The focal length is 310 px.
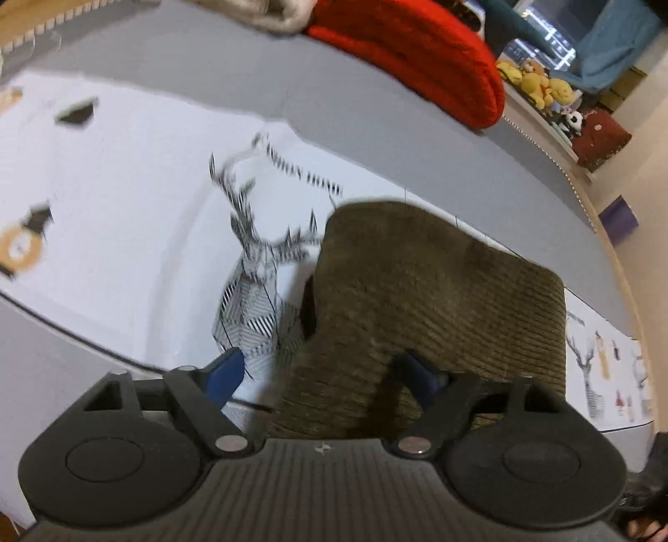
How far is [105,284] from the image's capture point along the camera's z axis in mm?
201

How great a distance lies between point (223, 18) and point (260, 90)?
404 millimetres

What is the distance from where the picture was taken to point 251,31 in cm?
54.1

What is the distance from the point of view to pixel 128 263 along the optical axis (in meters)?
0.216

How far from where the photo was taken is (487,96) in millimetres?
632

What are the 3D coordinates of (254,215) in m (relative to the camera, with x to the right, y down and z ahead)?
(-0.069, -0.061, 0.291)

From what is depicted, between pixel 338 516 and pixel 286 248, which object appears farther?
pixel 286 248

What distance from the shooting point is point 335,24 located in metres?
0.581

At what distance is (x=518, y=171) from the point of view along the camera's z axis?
0.754m

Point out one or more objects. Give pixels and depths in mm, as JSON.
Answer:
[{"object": "deer", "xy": [259, 284], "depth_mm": 259}]

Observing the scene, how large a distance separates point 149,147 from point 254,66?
29.8 cm

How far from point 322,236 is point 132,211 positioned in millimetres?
187

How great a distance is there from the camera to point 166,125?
303mm

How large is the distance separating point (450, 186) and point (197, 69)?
46.4 cm

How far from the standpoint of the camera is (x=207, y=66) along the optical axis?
1.314 feet

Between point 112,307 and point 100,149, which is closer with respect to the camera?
point 112,307

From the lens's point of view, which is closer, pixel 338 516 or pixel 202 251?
pixel 338 516

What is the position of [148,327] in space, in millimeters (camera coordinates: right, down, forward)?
(-130, 36, 202)
